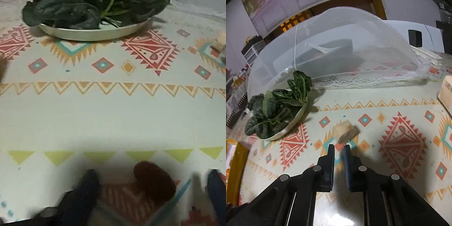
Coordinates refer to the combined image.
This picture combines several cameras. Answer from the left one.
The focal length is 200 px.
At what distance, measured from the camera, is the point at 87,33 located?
0.671ft

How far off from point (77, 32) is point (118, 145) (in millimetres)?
134

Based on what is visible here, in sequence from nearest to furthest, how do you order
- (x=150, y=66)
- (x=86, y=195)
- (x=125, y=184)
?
1. (x=86, y=195)
2. (x=125, y=184)
3. (x=150, y=66)

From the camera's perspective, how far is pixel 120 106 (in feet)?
0.549

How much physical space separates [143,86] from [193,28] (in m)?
0.170

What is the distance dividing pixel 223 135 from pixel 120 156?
0.314 feet

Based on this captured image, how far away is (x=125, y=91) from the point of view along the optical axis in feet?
0.585

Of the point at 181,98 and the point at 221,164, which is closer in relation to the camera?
the point at 221,164

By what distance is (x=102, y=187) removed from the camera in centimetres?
12.5

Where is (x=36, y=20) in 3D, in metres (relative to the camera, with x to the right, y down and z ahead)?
(-0.094, -0.106, 0.200)

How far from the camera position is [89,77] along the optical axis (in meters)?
0.187

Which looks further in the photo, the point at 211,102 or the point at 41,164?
the point at 211,102

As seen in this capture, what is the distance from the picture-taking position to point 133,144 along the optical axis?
0.481 ft

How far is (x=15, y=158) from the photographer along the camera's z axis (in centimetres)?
13.4

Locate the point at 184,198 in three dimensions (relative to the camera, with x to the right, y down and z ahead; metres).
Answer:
(0.048, 0.060, 0.121)

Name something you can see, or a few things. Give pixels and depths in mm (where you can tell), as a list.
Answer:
- red date (155, 181)
- patterned tablecloth (123, 109): 166 mm

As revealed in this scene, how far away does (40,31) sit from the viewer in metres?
0.236

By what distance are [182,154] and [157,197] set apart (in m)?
0.042
